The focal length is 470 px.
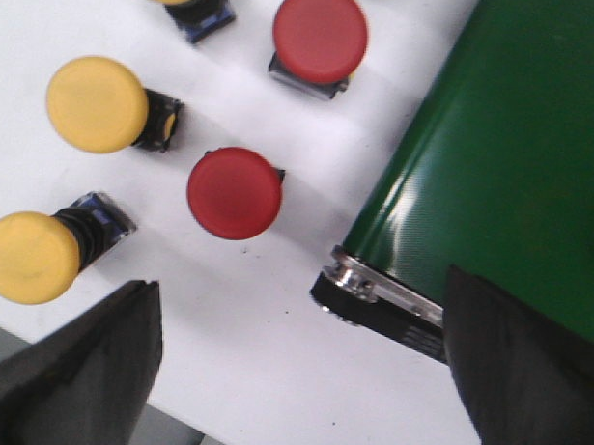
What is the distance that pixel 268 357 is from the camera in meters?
0.279

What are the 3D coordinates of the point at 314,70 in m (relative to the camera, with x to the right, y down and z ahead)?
(0.007, -0.060, 0.185)

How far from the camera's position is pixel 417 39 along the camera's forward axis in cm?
25.6

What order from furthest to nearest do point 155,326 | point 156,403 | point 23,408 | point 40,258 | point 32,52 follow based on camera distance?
point 156,403
point 32,52
point 40,258
point 155,326
point 23,408

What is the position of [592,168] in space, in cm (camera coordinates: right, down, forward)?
(12.6, -2.3, 20.1)

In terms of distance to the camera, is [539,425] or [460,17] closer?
[539,425]

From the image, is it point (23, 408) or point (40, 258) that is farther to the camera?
point (40, 258)

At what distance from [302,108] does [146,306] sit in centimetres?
18.0

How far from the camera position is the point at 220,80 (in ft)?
0.840

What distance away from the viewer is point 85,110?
18.3cm

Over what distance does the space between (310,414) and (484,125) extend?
0.190 metres

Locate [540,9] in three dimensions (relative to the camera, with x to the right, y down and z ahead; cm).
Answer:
(10.0, -8.7, 19.1)

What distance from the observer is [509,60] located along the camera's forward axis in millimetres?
193

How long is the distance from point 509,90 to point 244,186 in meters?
0.117

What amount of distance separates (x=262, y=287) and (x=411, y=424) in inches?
4.78

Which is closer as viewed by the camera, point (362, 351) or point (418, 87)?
point (418, 87)

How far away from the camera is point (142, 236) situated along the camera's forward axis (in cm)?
26.6

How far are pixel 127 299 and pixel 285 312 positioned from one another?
184 millimetres

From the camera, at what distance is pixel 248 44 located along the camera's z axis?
254 mm

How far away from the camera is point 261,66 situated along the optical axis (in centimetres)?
25.6

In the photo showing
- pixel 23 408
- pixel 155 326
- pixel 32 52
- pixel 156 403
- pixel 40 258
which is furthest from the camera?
pixel 156 403

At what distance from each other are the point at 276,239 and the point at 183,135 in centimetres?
7.8

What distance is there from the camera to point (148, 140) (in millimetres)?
220
